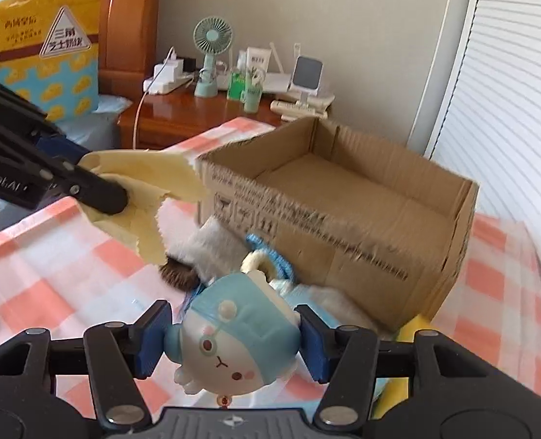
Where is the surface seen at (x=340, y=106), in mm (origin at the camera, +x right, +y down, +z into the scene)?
(216, -340, 1047)

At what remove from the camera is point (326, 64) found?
0.978 metres

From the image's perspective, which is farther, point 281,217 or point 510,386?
point 281,217

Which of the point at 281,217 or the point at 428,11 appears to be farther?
the point at 428,11

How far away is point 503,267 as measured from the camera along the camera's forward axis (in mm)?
393

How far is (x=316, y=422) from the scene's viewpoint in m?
0.060

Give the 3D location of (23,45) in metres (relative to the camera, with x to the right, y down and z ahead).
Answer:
(-0.491, -0.361, 0.547)

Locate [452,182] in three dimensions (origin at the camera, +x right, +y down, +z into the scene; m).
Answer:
(0.240, -0.048, 0.431)

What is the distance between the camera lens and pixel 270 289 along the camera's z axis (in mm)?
129

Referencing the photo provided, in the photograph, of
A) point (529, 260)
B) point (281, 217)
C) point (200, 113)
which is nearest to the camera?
point (281, 217)

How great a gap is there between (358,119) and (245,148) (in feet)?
2.541

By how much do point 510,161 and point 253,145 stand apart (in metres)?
0.517

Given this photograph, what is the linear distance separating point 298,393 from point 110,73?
89.5cm

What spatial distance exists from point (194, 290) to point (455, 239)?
0.896ft

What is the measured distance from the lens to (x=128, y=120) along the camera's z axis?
71.6cm

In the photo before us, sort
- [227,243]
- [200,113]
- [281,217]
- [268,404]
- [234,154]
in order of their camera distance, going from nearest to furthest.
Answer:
[268,404] < [281,217] < [227,243] < [234,154] < [200,113]

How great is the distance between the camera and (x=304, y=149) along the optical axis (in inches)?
20.17

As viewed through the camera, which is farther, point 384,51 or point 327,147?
point 384,51

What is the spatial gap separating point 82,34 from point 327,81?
2.237 feet

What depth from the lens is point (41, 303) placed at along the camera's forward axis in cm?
25.1

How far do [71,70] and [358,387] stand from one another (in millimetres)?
814

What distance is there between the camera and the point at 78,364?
87 millimetres

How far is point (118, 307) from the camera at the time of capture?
26.8 cm
